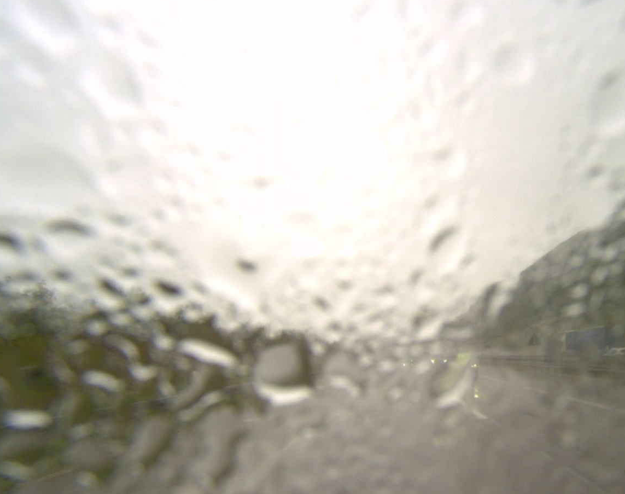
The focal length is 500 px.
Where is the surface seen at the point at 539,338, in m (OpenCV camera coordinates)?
(18.44, 7.19, 37.34)

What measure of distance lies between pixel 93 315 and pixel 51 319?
4.38 metres

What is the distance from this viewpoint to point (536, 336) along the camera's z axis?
3727cm

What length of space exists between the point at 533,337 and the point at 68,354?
3224cm

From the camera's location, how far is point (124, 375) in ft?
66.0

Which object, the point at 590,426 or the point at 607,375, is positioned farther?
the point at 607,375

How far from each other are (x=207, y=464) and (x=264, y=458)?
0.90 metres

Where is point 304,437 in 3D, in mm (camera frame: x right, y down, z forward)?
(-146, 3964, 9968)

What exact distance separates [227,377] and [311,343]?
43319 millimetres

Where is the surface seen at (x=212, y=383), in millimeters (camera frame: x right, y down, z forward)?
(-4820, 6842, 24894)

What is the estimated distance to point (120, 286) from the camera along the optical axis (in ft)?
93.6

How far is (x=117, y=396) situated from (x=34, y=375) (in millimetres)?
2554

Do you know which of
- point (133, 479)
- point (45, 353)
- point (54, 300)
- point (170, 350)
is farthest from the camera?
point (170, 350)

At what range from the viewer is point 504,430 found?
957cm

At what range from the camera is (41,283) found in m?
20.6

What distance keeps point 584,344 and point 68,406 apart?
57.5 meters

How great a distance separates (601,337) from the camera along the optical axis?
50.3 metres

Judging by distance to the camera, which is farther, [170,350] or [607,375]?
[170,350]

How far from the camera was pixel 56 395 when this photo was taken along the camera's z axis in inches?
597

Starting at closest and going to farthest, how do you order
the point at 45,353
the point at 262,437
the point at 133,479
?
the point at 133,479 < the point at 262,437 < the point at 45,353

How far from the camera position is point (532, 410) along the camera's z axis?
12201mm

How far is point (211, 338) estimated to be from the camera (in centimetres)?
3625

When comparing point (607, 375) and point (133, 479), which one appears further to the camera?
point (607, 375)
